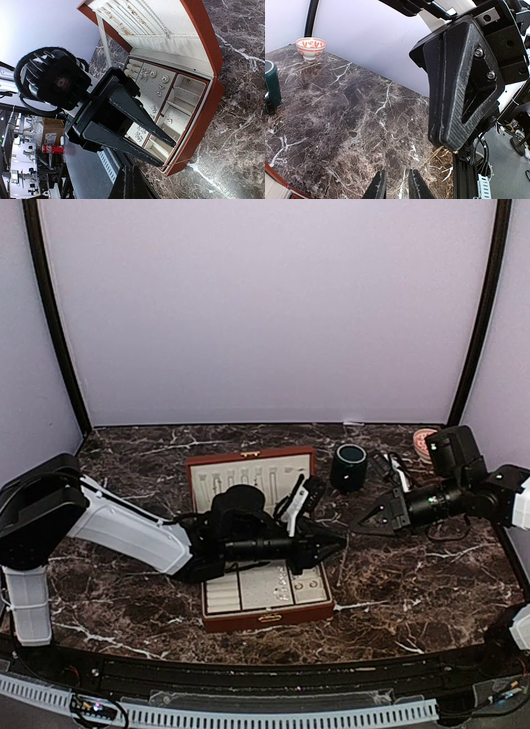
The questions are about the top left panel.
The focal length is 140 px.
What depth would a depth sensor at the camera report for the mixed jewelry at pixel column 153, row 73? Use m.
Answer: 0.261m
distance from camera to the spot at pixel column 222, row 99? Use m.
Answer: 0.206m
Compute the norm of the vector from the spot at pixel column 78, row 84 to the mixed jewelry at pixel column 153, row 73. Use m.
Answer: 0.180m
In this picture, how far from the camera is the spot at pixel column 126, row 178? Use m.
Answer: 0.076m
